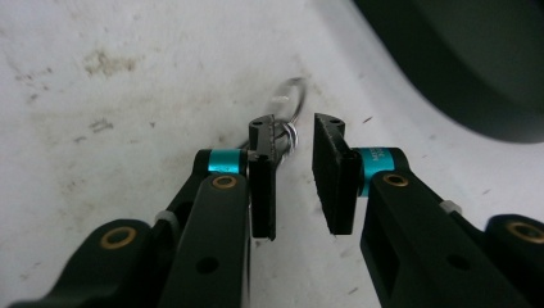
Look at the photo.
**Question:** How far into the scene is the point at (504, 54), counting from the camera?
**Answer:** Roughly 171mm

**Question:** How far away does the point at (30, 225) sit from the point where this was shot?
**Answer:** Roughly 103mm

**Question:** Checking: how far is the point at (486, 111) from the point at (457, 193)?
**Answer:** Roughly 42mm

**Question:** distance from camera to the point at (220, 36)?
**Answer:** Roughly 141mm

